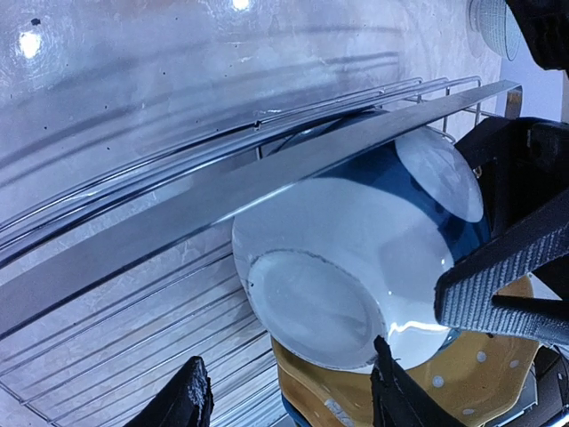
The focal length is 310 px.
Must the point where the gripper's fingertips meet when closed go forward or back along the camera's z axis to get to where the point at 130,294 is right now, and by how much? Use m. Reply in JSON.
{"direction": "forward", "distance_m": 0.080}

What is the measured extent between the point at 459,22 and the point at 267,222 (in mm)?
377

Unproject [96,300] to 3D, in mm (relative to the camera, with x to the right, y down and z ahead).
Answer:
(-113, 51, 160)

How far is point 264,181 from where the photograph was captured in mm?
65

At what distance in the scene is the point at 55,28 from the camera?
93mm

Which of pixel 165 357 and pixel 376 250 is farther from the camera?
pixel 165 357

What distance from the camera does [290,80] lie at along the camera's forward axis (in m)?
0.187

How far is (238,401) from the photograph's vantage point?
0.310m

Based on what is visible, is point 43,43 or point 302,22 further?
point 302,22

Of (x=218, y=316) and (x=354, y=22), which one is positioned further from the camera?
(x=218, y=316)

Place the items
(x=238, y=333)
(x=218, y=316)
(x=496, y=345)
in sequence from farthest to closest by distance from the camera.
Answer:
(x=238, y=333) > (x=218, y=316) > (x=496, y=345)

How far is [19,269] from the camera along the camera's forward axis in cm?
12.1

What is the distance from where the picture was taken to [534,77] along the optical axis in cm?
45.0

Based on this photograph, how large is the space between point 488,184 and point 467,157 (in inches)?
0.83

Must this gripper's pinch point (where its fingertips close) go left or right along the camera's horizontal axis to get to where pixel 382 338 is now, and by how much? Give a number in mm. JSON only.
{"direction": "right", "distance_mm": 31}

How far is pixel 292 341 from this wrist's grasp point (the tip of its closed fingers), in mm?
26

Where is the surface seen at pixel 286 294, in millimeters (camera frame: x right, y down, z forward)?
(0, 29, 112)

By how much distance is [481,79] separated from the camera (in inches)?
15.74

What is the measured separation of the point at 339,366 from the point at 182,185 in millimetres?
124

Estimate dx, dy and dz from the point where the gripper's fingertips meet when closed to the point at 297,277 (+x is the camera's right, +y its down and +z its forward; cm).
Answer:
(0.3, -2.9, 1.2)

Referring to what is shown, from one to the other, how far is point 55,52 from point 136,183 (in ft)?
0.261

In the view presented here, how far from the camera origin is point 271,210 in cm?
10.8

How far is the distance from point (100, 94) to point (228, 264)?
14.0cm

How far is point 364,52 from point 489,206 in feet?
0.499

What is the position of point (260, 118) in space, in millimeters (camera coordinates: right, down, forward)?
(-15, -58, 186)

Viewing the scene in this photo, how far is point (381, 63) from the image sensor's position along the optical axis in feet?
0.771

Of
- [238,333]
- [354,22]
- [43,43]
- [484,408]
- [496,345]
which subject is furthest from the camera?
[238,333]
